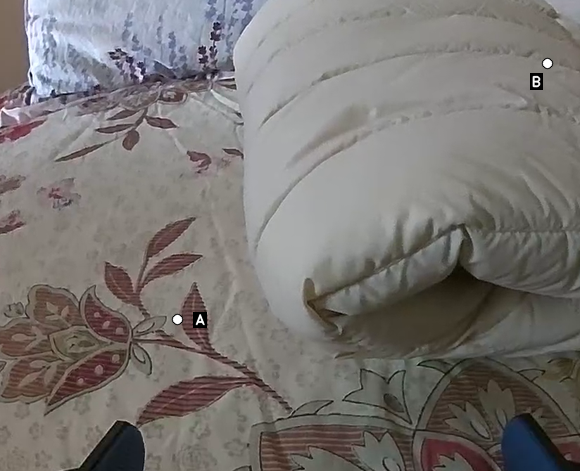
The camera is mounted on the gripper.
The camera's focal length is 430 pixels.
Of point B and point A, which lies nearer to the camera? point B
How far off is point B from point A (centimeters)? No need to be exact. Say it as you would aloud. nineteen centimetres
